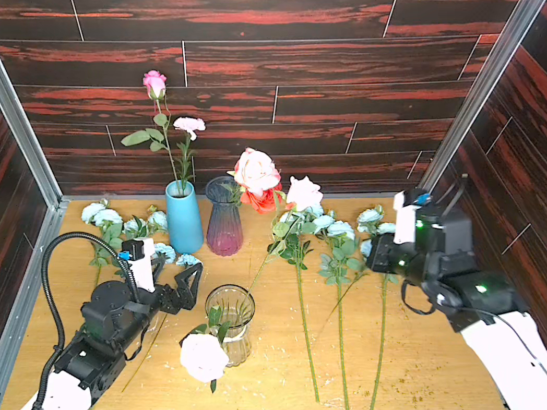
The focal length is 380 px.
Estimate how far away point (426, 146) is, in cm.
110.4
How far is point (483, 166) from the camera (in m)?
0.967
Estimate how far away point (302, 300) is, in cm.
99.4
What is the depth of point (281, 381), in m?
0.862
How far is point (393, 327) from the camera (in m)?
0.954
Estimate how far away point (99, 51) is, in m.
0.891
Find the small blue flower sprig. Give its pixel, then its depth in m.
(114, 229), 1.093 m
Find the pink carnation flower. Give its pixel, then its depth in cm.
(192, 124), 90.4 cm
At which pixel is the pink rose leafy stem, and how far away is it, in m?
(253, 169), 0.672 m
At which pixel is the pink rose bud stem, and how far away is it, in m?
(155, 81), 0.861 m
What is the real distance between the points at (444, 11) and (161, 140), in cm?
67.9
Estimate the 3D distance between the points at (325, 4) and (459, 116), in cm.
49.2
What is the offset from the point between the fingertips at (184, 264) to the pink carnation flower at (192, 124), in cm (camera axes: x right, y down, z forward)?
0.5, -31.6, 15.8
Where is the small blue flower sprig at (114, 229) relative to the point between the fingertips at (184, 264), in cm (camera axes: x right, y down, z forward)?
-23.1, -7.1, 34.7
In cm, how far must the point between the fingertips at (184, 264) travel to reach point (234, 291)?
12.1
